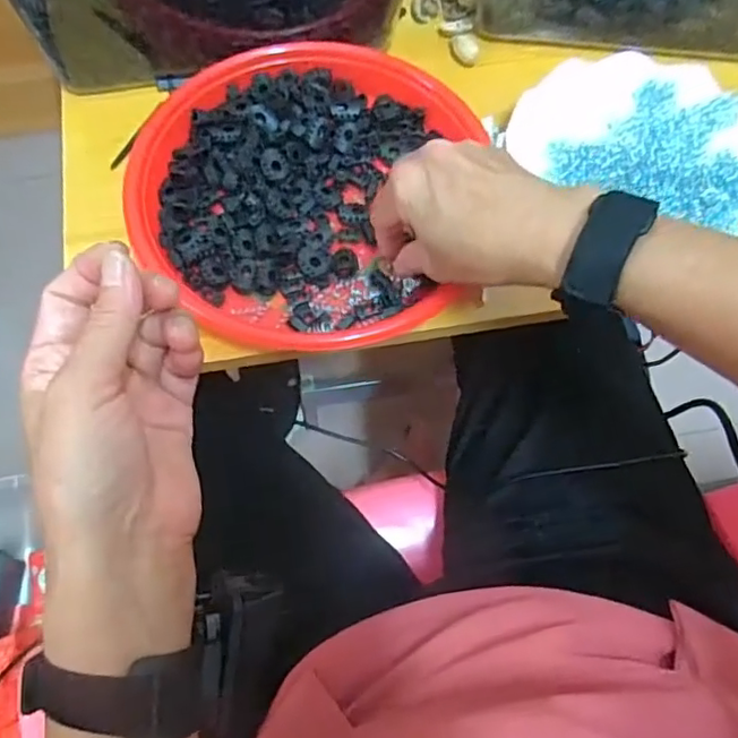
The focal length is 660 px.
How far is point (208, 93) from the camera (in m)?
0.430
